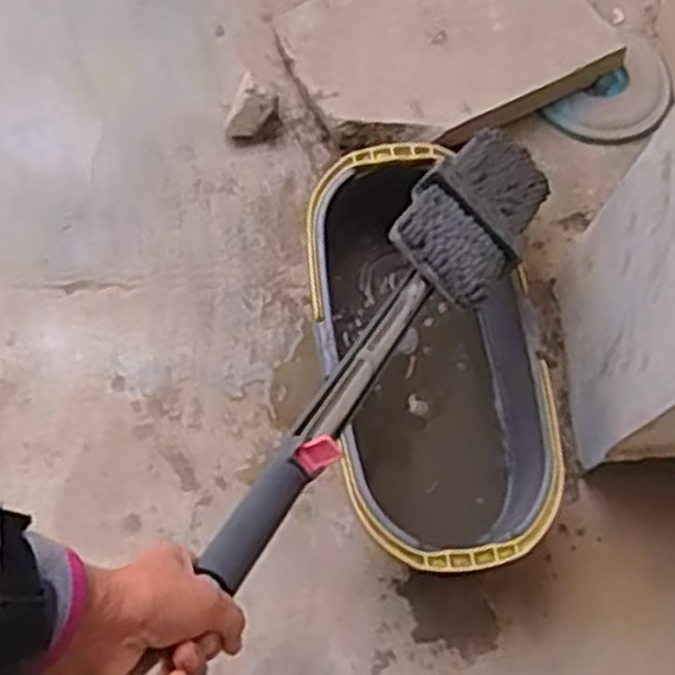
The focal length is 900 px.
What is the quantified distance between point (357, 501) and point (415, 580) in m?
0.20

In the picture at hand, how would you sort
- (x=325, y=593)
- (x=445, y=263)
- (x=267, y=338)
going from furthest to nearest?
(x=267, y=338)
(x=325, y=593)
(x=445, y=263)

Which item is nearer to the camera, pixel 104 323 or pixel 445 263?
pixel 445 263

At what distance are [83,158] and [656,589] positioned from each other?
0.99 meters

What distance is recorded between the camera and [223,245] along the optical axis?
51.71 inches

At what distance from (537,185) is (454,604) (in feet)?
1.84

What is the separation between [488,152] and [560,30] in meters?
0.36

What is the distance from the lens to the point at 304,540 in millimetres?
1172

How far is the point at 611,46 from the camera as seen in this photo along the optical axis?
1.38 meters

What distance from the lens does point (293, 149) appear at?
1387 millimetres

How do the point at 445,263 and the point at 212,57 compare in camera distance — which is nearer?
the point at 445,263

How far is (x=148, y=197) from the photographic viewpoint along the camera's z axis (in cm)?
133.3

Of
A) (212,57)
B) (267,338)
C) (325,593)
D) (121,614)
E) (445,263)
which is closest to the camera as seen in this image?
(121,614)

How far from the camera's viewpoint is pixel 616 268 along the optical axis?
43.07 inches

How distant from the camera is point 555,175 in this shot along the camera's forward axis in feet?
4.52

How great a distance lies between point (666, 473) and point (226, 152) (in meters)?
0.78

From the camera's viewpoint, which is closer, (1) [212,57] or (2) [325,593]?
(2) [325,593]

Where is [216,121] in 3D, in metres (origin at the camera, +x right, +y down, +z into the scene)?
(-0.189, -0.336, 1.388)

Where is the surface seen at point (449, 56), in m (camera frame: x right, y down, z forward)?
(0.173, -0.437, 1.393)

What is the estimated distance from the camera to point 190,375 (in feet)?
4.10

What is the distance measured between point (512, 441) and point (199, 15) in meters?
0.88

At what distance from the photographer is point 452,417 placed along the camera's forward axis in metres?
1.21

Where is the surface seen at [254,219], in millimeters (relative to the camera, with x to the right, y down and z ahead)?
(-125, -177, 1339)
